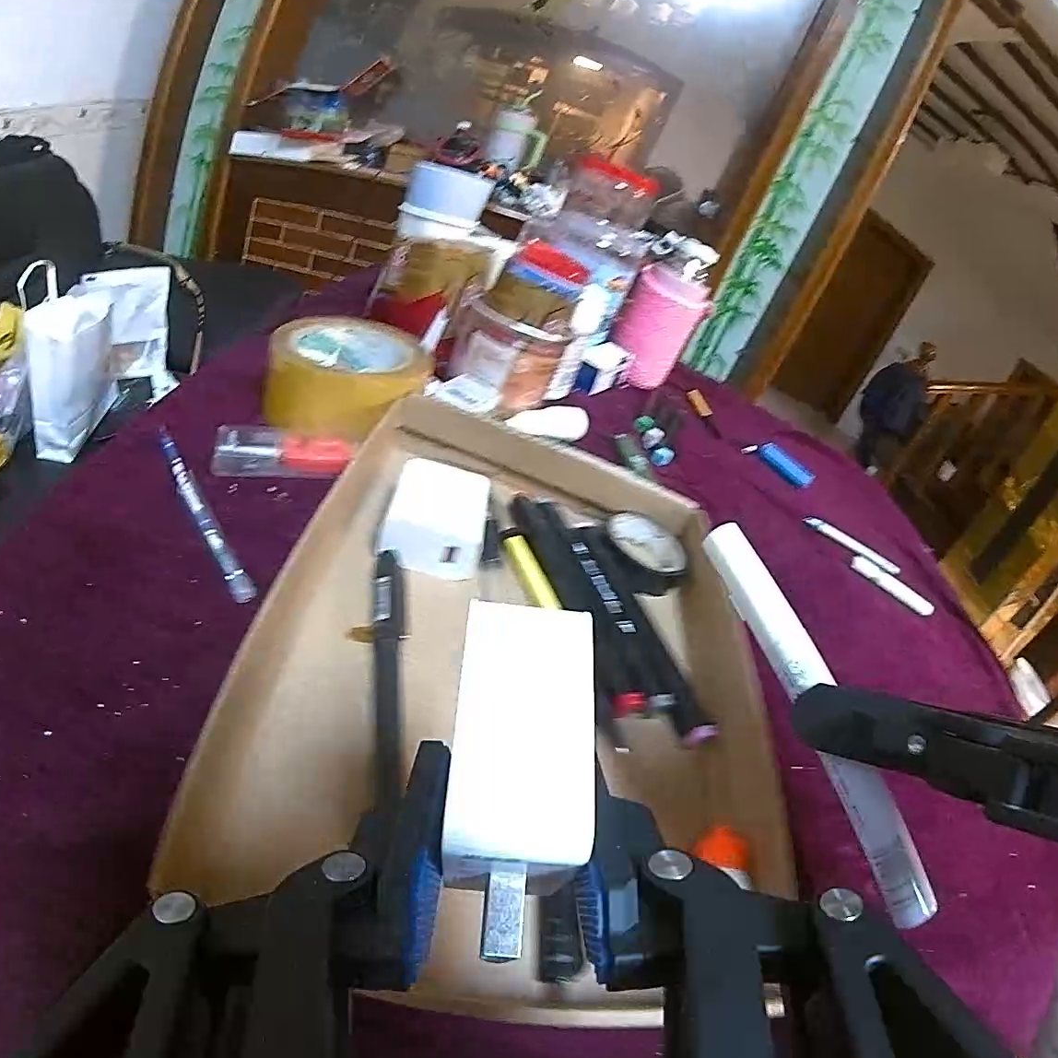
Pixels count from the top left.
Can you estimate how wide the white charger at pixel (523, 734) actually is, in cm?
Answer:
~2.4 cm.
